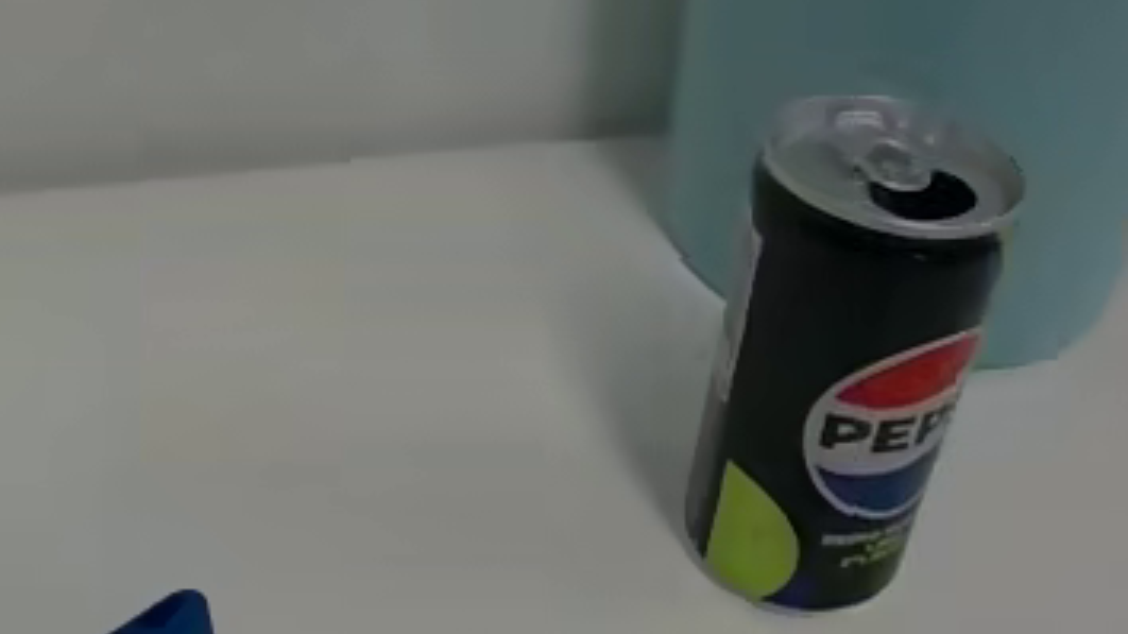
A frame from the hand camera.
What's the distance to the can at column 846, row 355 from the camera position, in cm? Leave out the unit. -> 23.0
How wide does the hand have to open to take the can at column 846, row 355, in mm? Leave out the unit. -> 48
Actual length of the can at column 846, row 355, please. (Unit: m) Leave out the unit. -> 0.109
